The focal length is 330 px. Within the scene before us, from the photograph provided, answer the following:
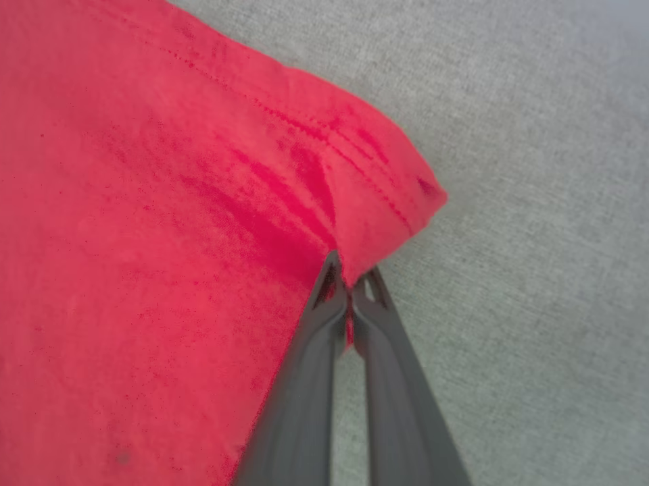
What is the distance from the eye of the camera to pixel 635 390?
0.12 meters

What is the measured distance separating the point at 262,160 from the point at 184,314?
6.5 centimetres

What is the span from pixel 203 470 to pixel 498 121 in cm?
17.6

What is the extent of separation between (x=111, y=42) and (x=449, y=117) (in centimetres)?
13.7

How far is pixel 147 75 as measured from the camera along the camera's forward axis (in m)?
0.13

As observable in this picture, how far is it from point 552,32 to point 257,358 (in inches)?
7.18

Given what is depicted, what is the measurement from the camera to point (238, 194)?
127 mm

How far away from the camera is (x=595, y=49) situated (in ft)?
0.43

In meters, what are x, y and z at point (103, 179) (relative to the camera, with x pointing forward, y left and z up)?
(0.131, 0.085, 0.025)

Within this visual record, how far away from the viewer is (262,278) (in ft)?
0.42

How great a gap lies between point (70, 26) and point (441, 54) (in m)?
0.15

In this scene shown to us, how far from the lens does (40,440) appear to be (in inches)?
4.97

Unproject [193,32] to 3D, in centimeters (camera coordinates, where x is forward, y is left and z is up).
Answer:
(13.1, 5.2, 8.3)

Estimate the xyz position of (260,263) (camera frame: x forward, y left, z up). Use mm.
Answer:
(127, 24, -8)

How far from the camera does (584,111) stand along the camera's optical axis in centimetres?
13.0

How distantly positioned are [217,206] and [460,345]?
0.11 m

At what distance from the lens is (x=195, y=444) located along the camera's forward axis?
0.12m

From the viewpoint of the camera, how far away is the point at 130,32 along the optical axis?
13.2 centimetres
